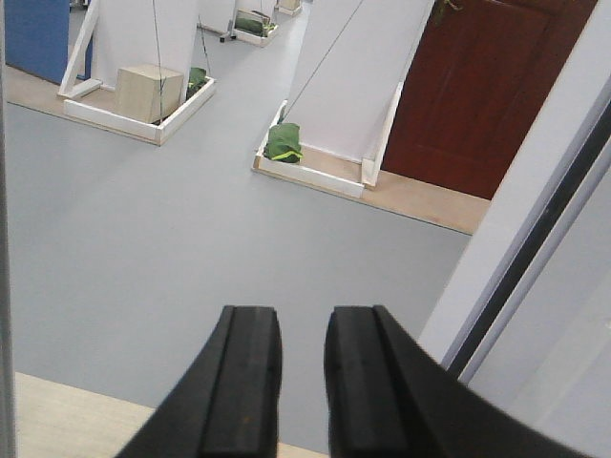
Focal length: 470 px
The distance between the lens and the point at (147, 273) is 1.68 m.
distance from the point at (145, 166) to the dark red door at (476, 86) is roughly 1.92 m
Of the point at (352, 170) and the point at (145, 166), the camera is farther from the point at (352, 170).
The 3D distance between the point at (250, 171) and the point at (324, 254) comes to 0.76 m.
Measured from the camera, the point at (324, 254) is 2.09 m away.
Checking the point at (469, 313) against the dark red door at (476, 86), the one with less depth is the point at (469, 313).
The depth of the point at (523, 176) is 0.43 m.
